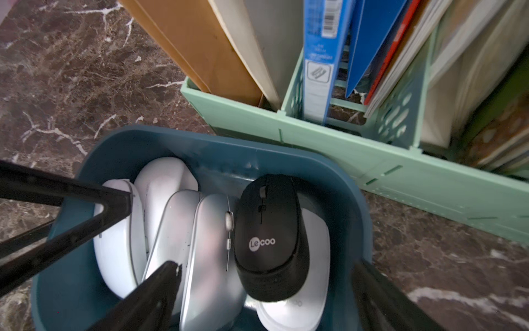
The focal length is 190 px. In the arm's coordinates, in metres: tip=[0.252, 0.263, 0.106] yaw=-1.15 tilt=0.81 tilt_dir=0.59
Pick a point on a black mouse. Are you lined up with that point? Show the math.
Black mouse: at (268, 234)
Spot straight below the gripper: (271, 263)
Gap right in the picture ≈ -0.003 m
Gap up in the picture ≈ 0.018 m
Picture right, in the arm's axes = (cos(yaw), sin(yaw)) = (cos(-1.15), sin(-1.15)) = (0.408, -0.913)
Picture up, in the arm's axes = (-sin(yaw), cos(yaw)) = (0.913, 0.408)
Move = gap right × picture right + gap up × picture up = -0.003 × (0.408, -0.913) + 0.018 × (0.913, 0.408) = (0.015, 0.010) m
Target = tip + move = (0.252, 0.263) + (0.015, 0.010) = (0.267, 0.273) m
Distance to move = √(0.015² + 0.010²) = 0.018 m
Lined up (within 0.02 m)? 0.018 < 0.02, so yes
